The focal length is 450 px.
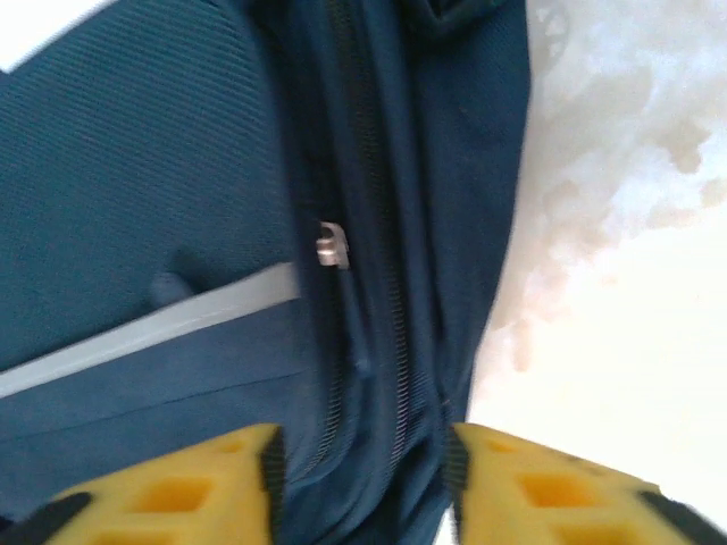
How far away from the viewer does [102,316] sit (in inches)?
6.73

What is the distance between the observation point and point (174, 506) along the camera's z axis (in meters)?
0.07

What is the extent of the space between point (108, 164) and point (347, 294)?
0.10 m

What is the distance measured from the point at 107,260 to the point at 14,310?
0.06 m

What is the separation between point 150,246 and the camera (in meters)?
0.16

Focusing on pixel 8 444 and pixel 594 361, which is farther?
pixel 8 444

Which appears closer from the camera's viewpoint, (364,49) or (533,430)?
(364,49)

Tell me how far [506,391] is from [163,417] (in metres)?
0.13

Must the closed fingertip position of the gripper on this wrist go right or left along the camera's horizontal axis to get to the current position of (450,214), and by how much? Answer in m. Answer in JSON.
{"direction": "right", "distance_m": 0.025}

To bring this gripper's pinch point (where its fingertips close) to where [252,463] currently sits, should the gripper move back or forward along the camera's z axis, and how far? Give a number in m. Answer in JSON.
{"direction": "back", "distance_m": 0.020}

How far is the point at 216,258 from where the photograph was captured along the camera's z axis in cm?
14.8

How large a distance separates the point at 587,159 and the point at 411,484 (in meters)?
0.12

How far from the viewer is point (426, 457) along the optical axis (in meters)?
0.16

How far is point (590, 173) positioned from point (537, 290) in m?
0.04

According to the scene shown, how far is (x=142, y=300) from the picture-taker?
16.2cm

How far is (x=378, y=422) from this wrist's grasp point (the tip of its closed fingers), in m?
0.05

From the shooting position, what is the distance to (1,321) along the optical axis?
0.19 meters

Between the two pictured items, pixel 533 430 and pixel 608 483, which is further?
pixel 533 430

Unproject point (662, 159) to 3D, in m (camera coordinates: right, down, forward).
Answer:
(0.082, -0.032, 0.121)

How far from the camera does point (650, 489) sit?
0.211 ft

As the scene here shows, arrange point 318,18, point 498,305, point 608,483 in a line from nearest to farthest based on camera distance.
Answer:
1. point 608,483
2. point 318,18
3. point 498,305

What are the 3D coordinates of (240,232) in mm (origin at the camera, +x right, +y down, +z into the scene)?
(-40, -14, 143)

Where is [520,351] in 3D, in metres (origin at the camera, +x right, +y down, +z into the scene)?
(0.051, 0.024, 0.146)

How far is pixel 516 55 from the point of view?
0.395 feet

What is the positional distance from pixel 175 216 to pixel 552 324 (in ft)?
0.42

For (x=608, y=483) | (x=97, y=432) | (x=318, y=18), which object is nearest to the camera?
(x=608, y=483)

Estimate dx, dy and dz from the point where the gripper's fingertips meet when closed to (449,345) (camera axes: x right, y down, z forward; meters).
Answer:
(0.026, -0.014, 0.047)
